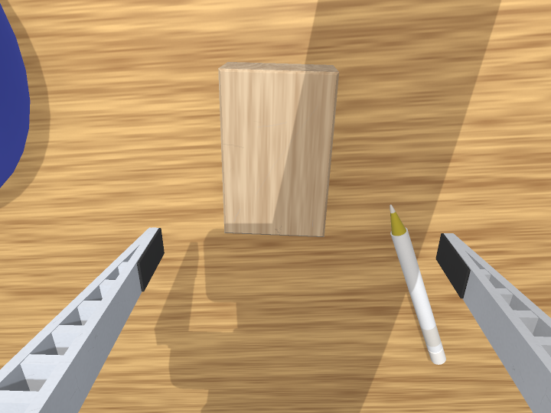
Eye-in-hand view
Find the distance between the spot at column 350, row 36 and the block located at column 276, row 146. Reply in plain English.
Straight-line distance, the spot at column 350, row 36 to the block located at column 276, row 146: 6.8 cm.
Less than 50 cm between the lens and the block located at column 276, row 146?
Yes.
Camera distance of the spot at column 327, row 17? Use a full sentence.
From the lens, the spot at column 327, row 17 is about 19.4 cm away.
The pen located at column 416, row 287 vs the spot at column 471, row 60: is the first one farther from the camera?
Yes.
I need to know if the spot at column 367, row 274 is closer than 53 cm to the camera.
Yes.
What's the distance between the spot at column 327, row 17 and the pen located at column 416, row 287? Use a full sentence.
The distance separating the spot at column 327, row 17 and the pen located at column 416, row 287 is roughly 16.9 cm.
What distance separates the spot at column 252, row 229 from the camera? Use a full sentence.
The camera's distance to the spot at column 252, row 229 comes out to 21.2 cm.
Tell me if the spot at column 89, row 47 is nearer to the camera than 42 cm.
Yes.
